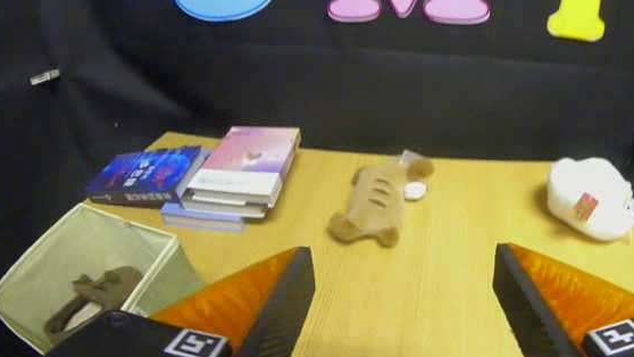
Depth of the pale fabric storage box at pixel [123, 234] from the viewer? (in meters) Roughly is fine. -> 0.47
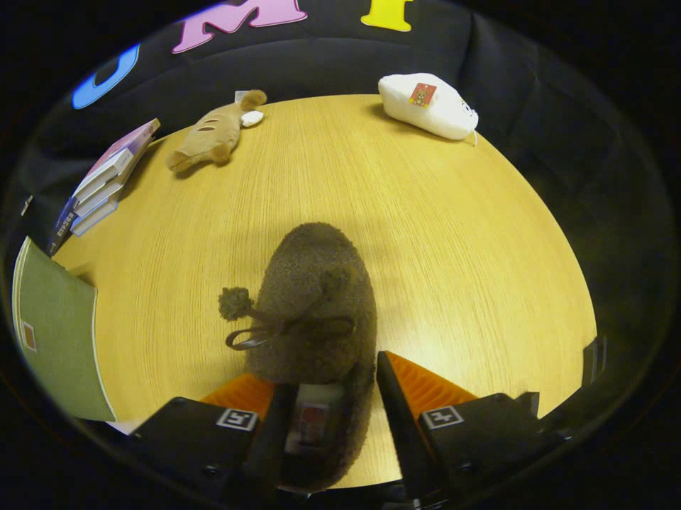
Depth of pixel [449, 273] from the viewer? (in meters) Roughly is fine. -> 0.21
